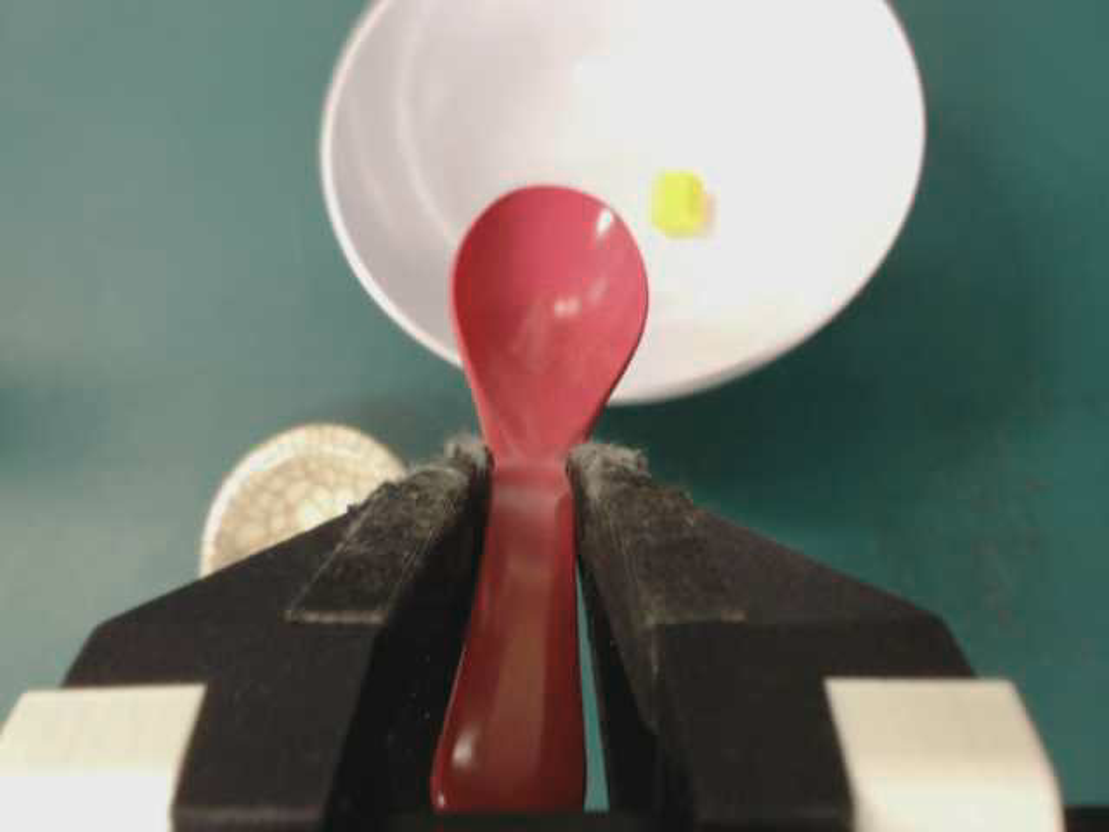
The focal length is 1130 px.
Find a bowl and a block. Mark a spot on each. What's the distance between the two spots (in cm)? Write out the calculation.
Bowl: at (780, 104), depth ≈ 33.7 cm
Block: at (680, 203), depth ≈ 34.0 cm
Gap in the image plane ≈ 4.2 cm
Depth gap = 34.0 - 33.7 = 0.3 cm
Straight-line distance = √(gap in the image plane² + depth gap²) = √(4.2² + 0.3²) = 4.2 cm
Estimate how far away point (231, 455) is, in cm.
35.6
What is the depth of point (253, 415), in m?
0.359
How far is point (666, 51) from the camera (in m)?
0.357
